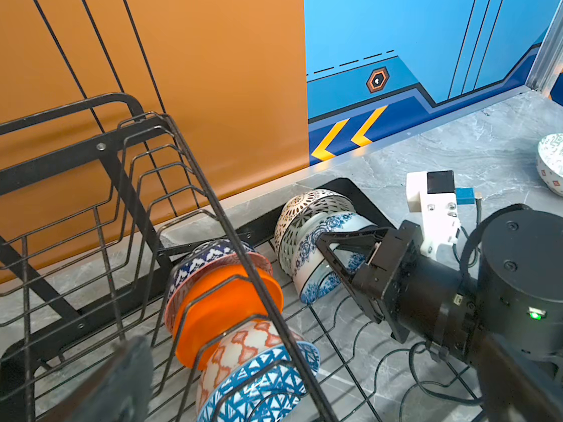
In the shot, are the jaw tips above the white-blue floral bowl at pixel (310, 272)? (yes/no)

no

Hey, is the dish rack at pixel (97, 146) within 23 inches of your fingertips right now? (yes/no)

yes

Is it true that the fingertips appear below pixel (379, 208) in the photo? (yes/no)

yes

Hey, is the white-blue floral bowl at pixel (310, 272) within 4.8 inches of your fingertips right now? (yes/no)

no

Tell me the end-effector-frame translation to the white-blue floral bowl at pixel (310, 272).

left by 0.2 inches, down by 6.3 inches and forward by 7.9 inches

